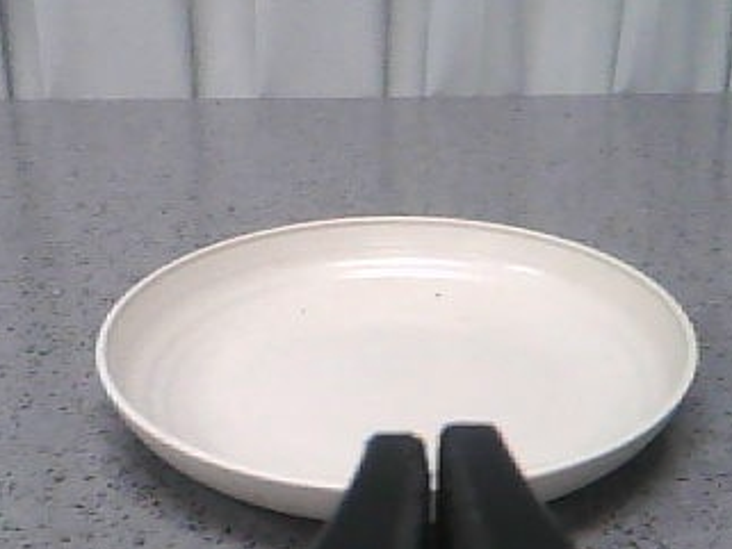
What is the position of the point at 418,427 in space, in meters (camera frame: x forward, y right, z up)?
(0.360, 0.017, -0.048)

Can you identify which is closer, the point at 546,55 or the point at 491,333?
the point at 491,333

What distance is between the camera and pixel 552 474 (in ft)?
0.985

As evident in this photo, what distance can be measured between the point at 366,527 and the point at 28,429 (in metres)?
0.305

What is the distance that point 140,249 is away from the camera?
51.8cm

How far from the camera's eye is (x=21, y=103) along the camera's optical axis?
752 millimetres

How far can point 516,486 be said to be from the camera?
10.1cm

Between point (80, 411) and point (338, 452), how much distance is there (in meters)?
0.096

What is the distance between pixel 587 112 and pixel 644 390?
39.7cm

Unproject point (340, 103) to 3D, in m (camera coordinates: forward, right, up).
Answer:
(0.759, -0.017, 0.115)

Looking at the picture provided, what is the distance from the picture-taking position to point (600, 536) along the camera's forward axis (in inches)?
12.51

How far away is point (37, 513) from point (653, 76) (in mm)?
566

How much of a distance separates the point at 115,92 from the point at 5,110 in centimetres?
7.0

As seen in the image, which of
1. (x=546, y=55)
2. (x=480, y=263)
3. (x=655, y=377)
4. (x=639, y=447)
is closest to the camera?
(x=639, y=447)

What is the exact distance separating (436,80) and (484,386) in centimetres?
42.3

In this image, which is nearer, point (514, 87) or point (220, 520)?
point (220, 520)

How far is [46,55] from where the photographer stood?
0.753 meters

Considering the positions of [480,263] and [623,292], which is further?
[480,263]

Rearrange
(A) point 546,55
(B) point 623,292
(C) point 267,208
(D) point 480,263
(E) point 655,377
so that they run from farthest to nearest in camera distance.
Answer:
(A) point 546,55 > (C) point 267,208 > (D) point 480,263 > (B) point 623,292 > (E) point 655,377

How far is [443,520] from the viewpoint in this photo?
9.8 cm

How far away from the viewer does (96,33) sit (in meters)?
0.749

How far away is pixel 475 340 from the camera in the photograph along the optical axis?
413 mm

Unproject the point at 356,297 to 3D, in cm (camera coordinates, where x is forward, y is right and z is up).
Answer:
(44.2, -0.3, -0.9)
